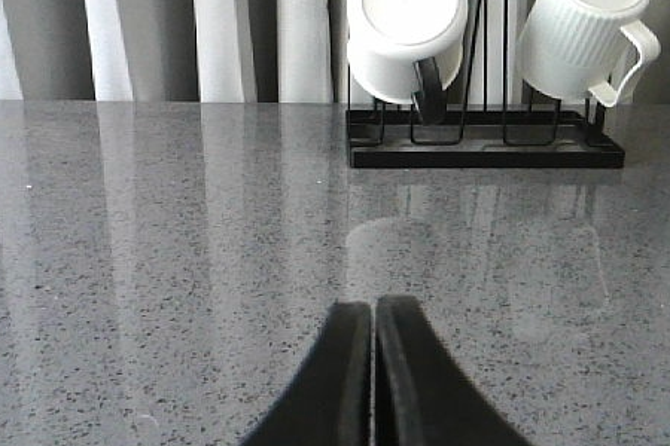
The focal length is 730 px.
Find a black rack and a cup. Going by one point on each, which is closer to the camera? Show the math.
Black rack: at (501, 134), depth ~ 66.7 cm
Cup: at (584, 23), depth ~ 52.6 cm
Depths: 52.6 < 66.7
Closer to the camera: cup
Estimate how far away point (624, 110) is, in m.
0.763
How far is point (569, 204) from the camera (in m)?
0.517
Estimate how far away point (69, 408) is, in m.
0.298
